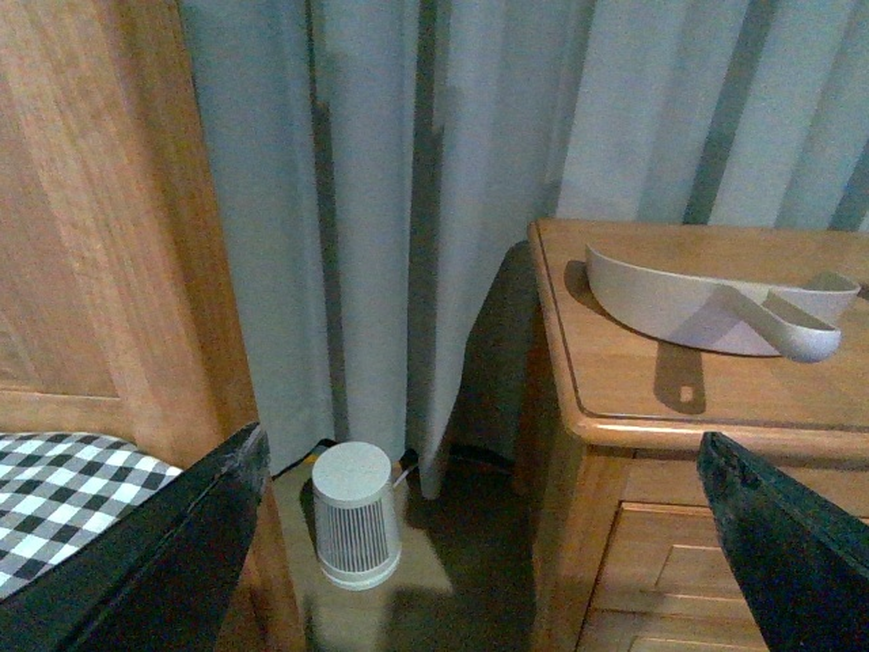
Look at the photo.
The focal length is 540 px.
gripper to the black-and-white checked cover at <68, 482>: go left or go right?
Left.
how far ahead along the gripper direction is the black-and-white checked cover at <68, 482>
About 15.9 centimetres.
